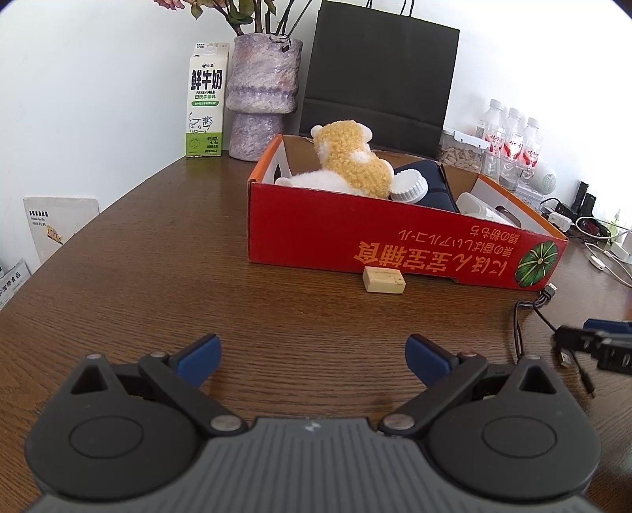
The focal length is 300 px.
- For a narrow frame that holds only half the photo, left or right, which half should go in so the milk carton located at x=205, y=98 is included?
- Left
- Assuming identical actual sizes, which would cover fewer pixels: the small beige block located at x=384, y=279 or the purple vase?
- The purple vase
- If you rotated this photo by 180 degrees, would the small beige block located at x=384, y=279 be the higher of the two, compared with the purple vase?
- Yes
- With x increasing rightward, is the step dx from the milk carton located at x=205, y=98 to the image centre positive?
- Yes
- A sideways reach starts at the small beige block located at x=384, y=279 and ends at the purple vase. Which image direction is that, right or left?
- Left
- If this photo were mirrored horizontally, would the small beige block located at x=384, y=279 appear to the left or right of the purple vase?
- Left
